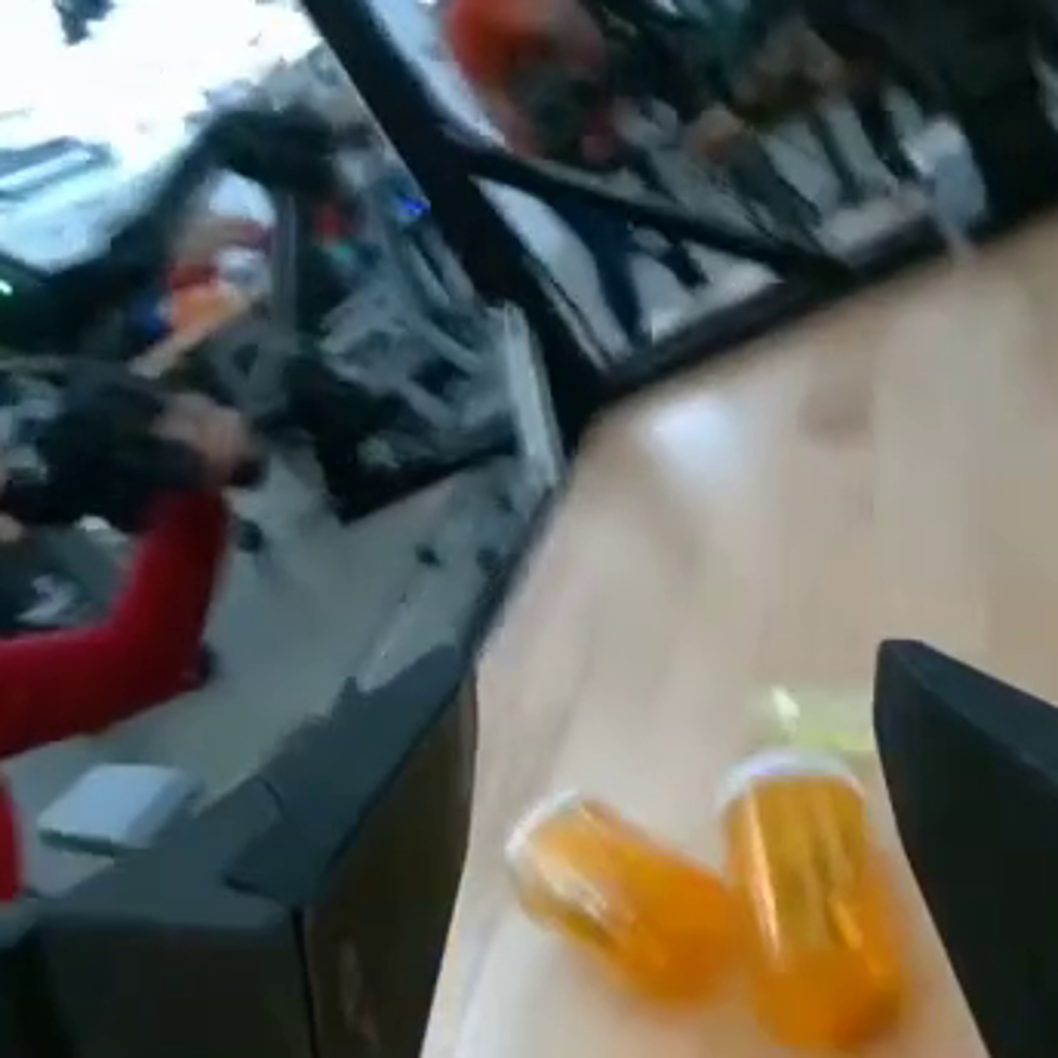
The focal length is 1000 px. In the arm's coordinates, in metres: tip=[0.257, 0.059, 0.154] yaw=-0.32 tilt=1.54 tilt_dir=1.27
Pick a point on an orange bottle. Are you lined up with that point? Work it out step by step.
Orange bottle: pixel (813, 902)
Where the gripper would land if lowered straight down: below the image
Offset right in the image ≈ -0.029 m
Offset up in the image ≈ 0.101 m
Image right, in the arm's axes = (cos(yaw), sin(yaw)) = (cos(-0.32), sin(-0.32)) = (0.949, -0.315)
Image up, in the arm's axes = (-sin(yaw), cos(yaw)) = (0.315, 0.949)
Move = offset right × image right + offset up × image up = -0.029 × (0.949, -0.315) + 0.101 × (0.315, 0.949) = (0.004, 0.105) m
Goal = tip + move = (0.257, 0.059) + (0.004, 0.105) = (0.261, 0.164) m
Distance to move = √(0.004² + 0.105²) = 0.105 m
Lined up (within 0.02 m)? 0.105 ≥ 0.02, so no
